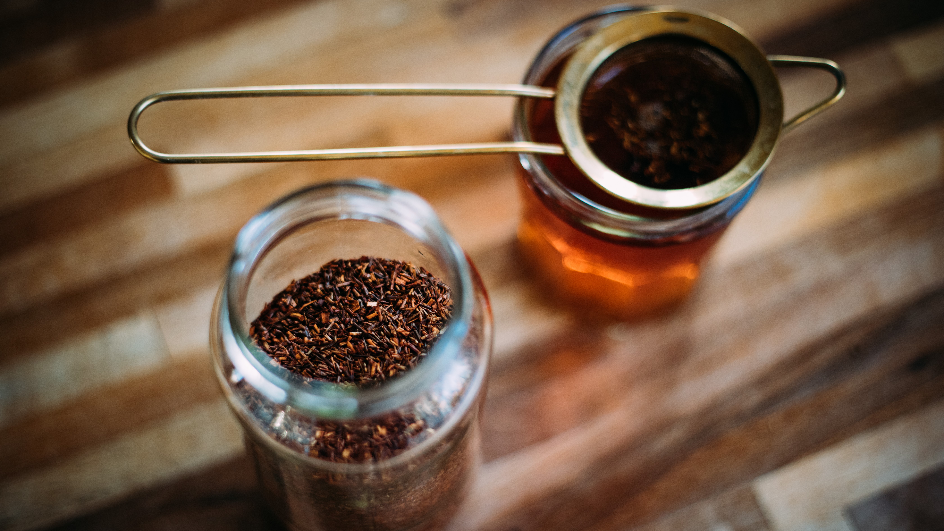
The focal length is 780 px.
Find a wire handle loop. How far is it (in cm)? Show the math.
Pixel: (339, 91)
Edges: (127, 125), (562, 147)
Apparent size = √((562 - 127)² + (147 - 125)²) = 436 px
Actual size ≈ 12.3 cm
Distance = focal length · actual size / apparent size = 780 · 12.3 / 436 = 22.0 cm
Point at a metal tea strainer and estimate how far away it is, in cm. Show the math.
Pixel: (569, 103)
Edges: (133, 131), (841, 86)
Apparent size = √((841 - 133)² + (131 - 86)²) = 709 px
Actual size ≈ 22.6 cm
Distance = focal length · actual size / apparent size = 780 · 22.6 / 709 = 24.9 cm
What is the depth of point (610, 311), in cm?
30.4
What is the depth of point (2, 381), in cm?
29.8
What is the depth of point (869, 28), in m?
0.328
